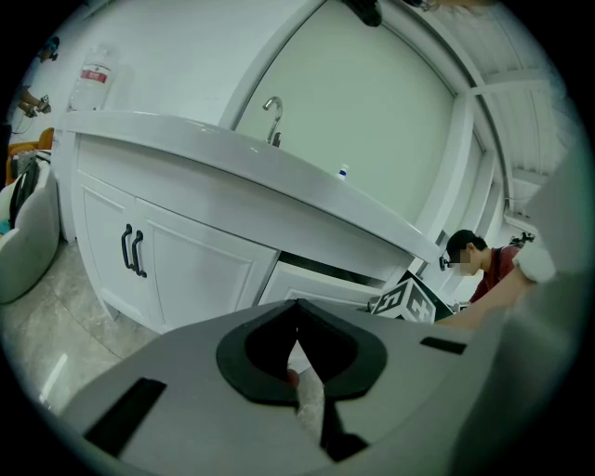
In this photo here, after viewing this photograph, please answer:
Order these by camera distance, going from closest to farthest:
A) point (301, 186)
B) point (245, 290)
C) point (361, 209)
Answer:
point (301, 186), point (361, 209), point (245, 290)

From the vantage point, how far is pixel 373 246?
0.26m

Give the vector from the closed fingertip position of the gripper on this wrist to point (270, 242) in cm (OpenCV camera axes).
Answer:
(-5.2, -4.1, 12.1)

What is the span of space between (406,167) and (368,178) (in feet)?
1.22

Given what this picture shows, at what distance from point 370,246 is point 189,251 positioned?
346 mm

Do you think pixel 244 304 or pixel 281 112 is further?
pixel 281 112

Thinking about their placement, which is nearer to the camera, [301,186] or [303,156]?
[301,186]

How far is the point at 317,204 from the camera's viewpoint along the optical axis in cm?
17.8

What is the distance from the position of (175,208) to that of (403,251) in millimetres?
466

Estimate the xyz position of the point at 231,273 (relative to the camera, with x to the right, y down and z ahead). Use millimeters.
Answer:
(-123, 75, 249)

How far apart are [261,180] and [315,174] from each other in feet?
0.21

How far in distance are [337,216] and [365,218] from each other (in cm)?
4.7

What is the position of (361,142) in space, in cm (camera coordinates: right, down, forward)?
(40.1, -57.3, 73.2)

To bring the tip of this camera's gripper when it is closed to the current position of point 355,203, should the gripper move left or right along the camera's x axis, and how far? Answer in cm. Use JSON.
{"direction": "right", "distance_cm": 7.5}

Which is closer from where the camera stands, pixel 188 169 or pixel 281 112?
pixel 188 169

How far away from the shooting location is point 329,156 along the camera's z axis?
29.36 inches

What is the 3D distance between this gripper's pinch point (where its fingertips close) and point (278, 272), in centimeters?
14.7

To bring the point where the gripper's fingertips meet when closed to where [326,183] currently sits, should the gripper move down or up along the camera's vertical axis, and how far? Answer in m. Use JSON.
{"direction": "up", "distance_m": 0.118}

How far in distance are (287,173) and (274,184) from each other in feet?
0.07

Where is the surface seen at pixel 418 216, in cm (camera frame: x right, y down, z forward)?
(109.1, -16.8, 101.2)

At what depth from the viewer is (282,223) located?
0.22 m

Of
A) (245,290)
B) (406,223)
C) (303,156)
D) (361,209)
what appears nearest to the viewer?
(361,209)

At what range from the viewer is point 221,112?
463 mm

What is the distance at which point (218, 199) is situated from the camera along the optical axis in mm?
193

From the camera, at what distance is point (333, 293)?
0.929 feet

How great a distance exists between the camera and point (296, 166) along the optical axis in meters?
0.16

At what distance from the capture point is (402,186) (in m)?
0.88
